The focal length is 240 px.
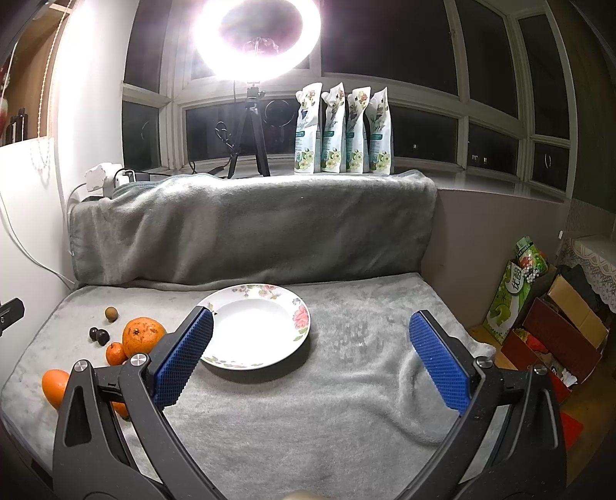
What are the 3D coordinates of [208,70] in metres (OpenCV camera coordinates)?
(-0.493, -0.838, 0.851)

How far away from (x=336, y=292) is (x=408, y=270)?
0.168 m

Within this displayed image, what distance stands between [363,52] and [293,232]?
3.669ft

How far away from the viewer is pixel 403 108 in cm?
104.7

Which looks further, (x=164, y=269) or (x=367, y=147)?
(x=367, y=147)

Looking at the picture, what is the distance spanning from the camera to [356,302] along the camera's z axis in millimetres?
389

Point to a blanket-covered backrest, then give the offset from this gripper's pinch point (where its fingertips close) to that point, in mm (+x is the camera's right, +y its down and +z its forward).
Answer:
(250, 227), offset (-102, -63, 269)

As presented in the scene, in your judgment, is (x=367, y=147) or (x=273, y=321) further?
(x=367, y=147)

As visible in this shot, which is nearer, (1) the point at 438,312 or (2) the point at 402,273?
(1) the point at 438,312

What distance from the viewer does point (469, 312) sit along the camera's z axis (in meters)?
0.578

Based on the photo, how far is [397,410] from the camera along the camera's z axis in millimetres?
191

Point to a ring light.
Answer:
(258, 37)

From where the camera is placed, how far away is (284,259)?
437 millimetres

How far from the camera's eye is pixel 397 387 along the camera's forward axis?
22.4 cm

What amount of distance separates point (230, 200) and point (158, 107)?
949 mm

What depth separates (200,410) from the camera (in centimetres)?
19.5

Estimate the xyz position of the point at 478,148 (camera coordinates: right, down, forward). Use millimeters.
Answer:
(1068, -596, 1133)

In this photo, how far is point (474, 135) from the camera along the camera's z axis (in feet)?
3.591

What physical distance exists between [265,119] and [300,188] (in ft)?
2.817
